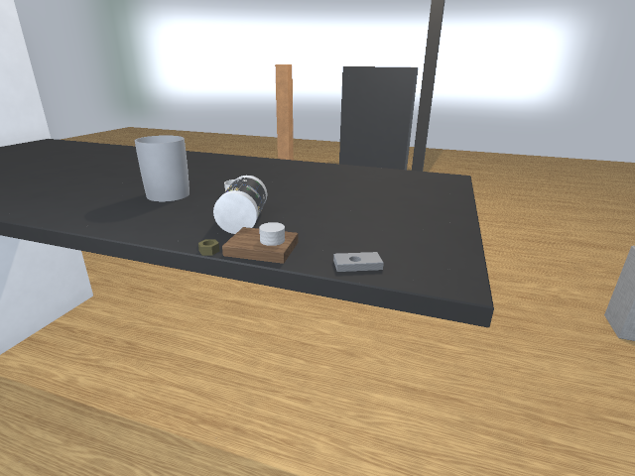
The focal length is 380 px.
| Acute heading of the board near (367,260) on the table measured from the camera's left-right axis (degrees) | 7° |
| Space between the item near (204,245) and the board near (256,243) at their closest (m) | 0.011 meters |
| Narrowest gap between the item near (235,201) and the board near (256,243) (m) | 0.007 meters |
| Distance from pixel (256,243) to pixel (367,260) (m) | 0.160 meters |
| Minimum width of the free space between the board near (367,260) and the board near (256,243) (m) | 0.064 meters |
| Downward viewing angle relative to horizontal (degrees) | 24° |
